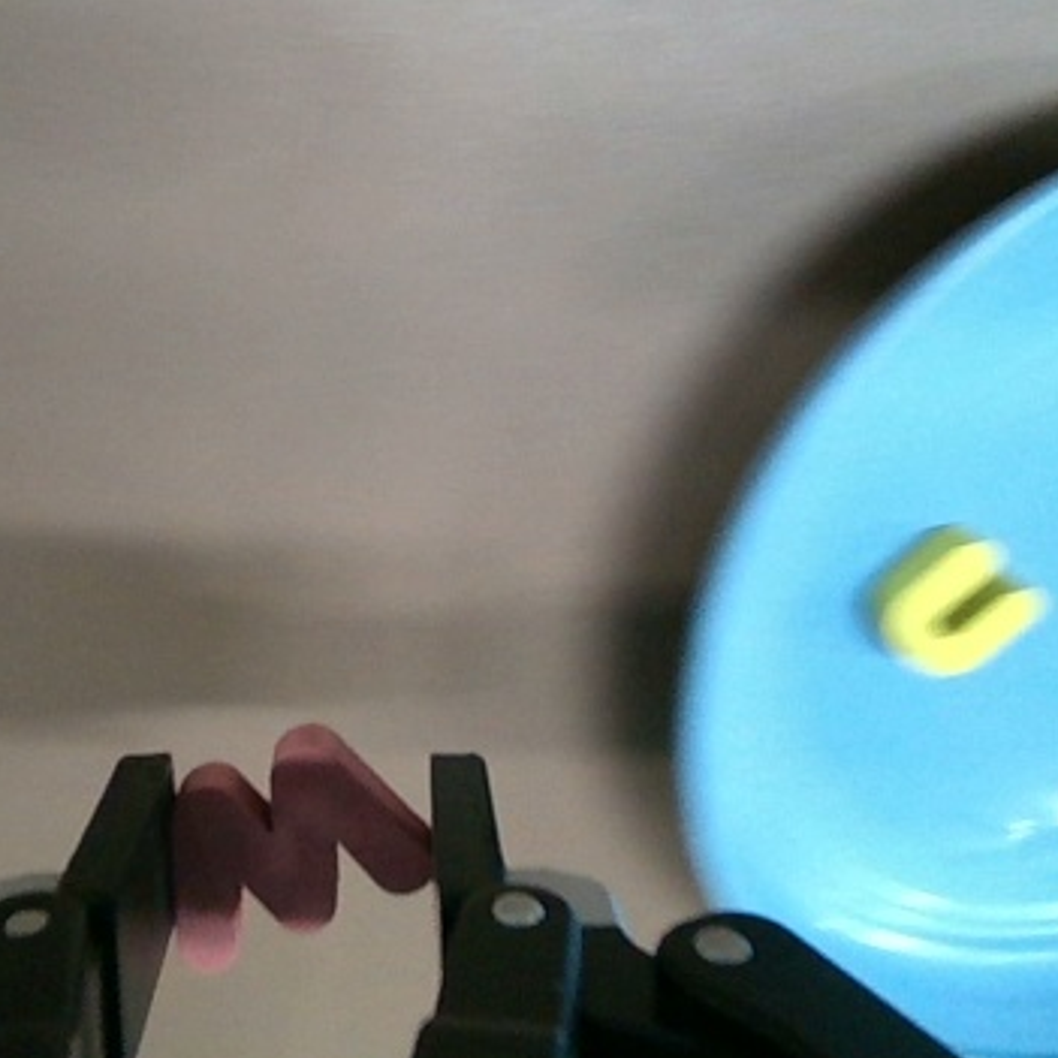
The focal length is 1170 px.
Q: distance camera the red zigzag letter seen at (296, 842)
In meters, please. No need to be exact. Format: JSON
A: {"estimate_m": 0.14}
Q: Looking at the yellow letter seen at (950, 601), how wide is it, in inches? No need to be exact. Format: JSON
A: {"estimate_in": 1}
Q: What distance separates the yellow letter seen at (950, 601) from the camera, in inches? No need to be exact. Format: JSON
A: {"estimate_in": 8}
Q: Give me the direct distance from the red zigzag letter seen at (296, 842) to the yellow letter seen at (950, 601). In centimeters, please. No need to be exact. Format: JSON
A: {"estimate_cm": 13}
